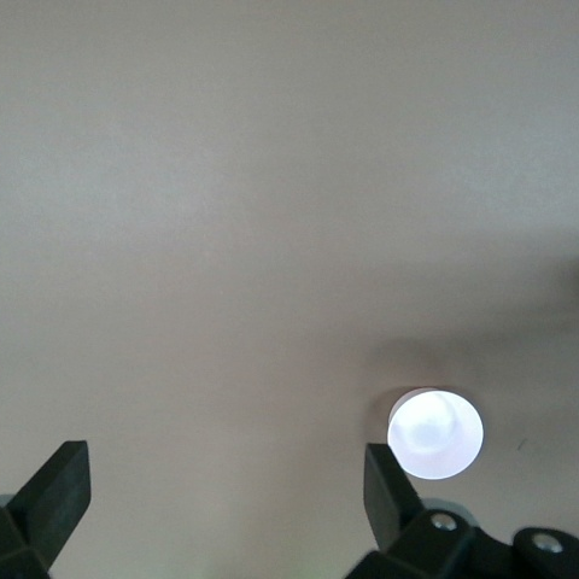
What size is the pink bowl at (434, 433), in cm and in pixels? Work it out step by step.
Real size ≈ 12.4 cm
Edges: (387, 434), (484, 434)
Size in pixels = 484 − 387 = 97 px
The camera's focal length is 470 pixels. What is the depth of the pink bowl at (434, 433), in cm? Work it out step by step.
Distance from the camera = focal length × real size / size in pixels = 470 × 12.4 / 97 = 60.1 cm
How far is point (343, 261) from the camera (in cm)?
59.9
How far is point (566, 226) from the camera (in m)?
0.578
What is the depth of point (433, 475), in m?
0.615
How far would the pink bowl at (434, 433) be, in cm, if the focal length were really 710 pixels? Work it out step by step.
Distance from the camera = focal length × real size / size in pixels = 710 × 12.4 / 97 = 90.8 cm
